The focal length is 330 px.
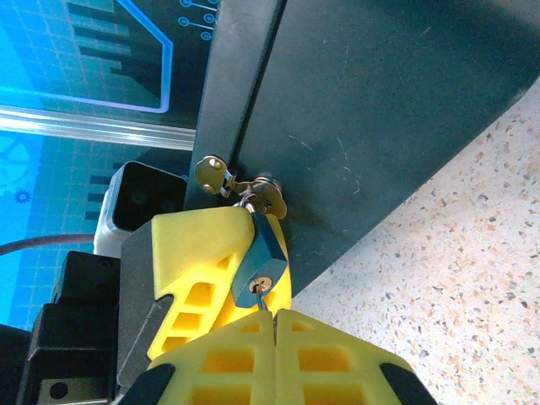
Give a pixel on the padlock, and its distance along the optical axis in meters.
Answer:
(262,257), 0.104 meters

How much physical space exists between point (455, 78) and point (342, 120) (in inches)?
1.14

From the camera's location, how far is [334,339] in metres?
0.073

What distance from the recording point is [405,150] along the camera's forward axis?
0.316 ft

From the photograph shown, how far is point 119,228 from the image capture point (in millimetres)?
171

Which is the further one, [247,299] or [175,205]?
[175,205]

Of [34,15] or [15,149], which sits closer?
[34,15]

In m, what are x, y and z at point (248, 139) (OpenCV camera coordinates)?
(-0.007, -0.021, 0.106)

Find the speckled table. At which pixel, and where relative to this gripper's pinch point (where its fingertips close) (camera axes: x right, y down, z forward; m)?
(456, 254), offset (0.087, -0.011, 0.064)

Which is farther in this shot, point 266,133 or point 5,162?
point 5,162

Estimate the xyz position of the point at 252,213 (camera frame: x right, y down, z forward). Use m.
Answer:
(-0.007, 0.003, 0.117)

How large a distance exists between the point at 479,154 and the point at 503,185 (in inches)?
0.73

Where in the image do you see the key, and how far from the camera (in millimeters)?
(258, 299), 109 millimeters

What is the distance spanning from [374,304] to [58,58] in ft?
2.247

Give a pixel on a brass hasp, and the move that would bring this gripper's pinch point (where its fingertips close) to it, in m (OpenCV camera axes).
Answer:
(229, 179), offset (-0.016, -0.044, 0.025)

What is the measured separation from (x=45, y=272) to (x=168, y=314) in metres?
0.722

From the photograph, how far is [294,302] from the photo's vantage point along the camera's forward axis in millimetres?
338

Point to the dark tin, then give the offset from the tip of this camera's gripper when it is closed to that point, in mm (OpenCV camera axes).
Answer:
(380, 110), offset (28, -60, -4)

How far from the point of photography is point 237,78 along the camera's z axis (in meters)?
0.088

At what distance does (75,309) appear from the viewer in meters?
0.136

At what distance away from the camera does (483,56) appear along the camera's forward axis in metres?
0.073

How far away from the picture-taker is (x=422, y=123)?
8.9 cm
